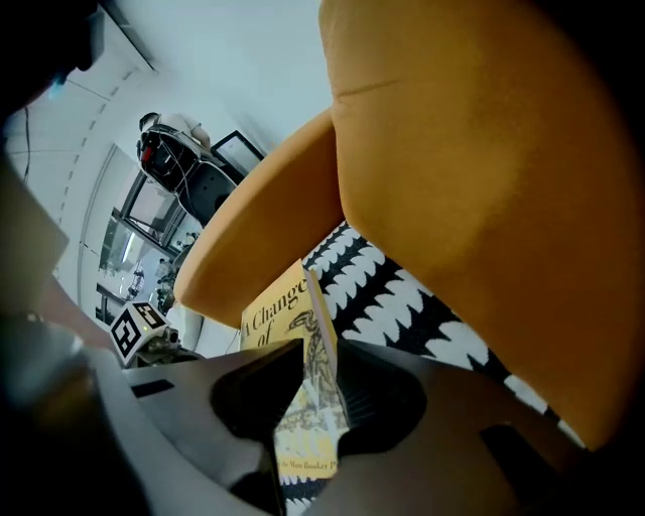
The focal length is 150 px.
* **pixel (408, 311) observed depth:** 123 mm
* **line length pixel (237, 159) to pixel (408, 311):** 1709 mm
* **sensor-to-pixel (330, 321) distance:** 164 mm
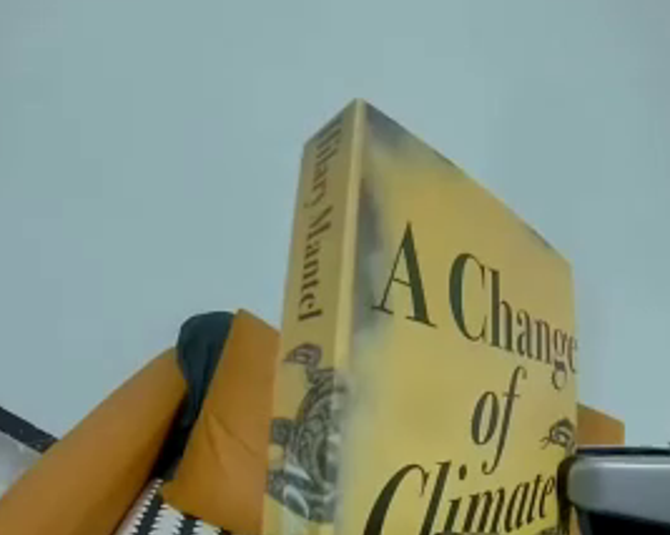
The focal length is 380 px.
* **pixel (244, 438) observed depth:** 563 mm
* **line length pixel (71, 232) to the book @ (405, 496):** 895 mm
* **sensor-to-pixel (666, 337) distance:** 801 mm
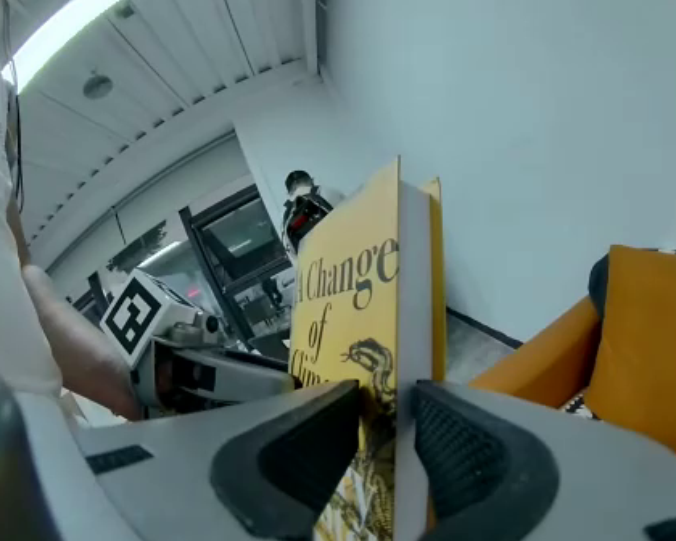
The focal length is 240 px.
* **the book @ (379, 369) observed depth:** 105 mm
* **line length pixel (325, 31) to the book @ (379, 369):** 2360 mm
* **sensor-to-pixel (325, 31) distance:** 1460 mm
